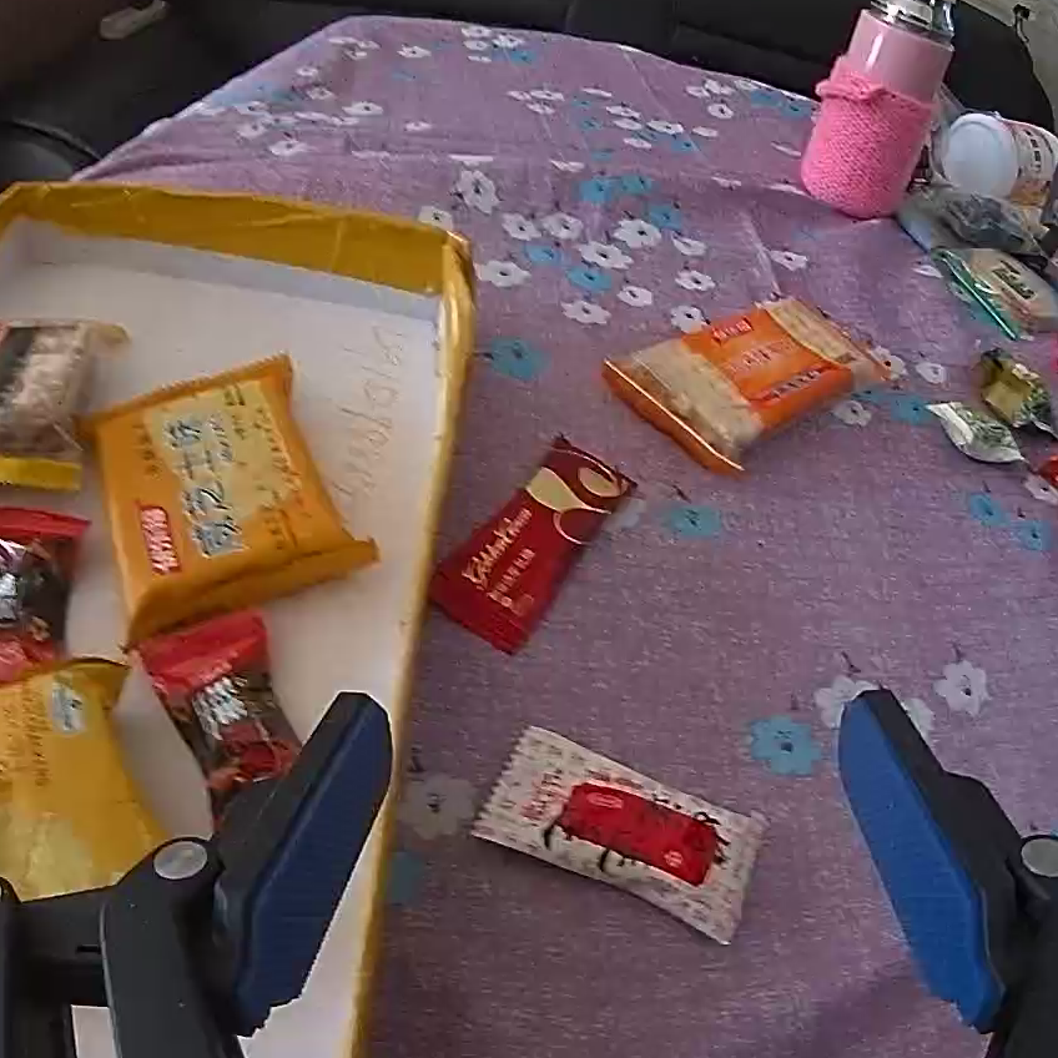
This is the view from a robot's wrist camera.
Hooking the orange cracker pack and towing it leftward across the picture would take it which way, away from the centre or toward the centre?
toward the centre
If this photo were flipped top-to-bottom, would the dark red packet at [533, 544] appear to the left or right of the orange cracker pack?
left
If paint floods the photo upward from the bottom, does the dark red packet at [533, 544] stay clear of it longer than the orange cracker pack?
no
